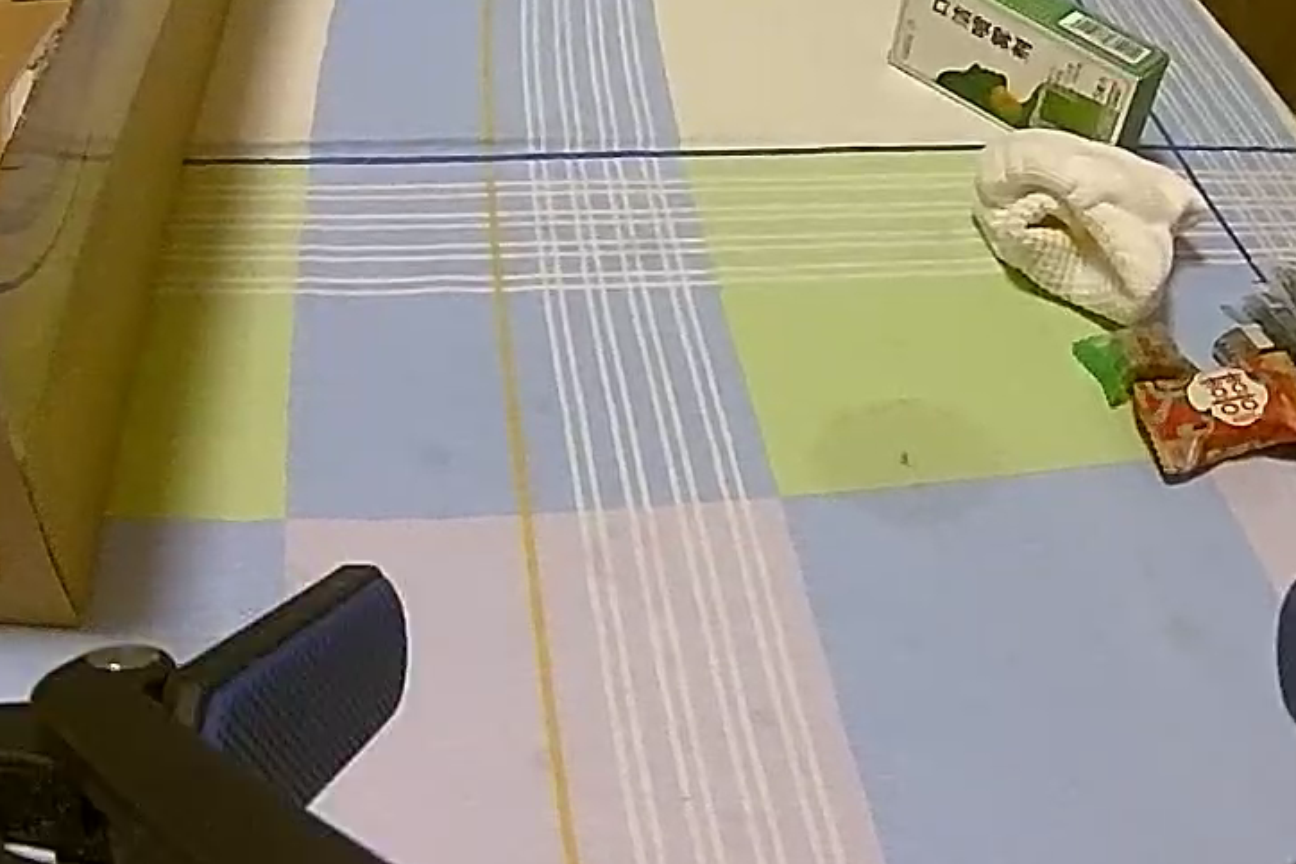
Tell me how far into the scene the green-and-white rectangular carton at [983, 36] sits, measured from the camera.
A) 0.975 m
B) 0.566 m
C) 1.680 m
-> B
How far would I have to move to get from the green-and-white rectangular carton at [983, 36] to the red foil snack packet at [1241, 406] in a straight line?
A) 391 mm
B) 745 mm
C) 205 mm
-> C
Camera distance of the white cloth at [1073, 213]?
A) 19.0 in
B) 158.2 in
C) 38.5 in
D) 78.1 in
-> A
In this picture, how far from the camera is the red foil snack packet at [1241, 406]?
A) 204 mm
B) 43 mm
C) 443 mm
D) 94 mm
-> C
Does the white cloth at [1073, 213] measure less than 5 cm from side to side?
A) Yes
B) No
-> B
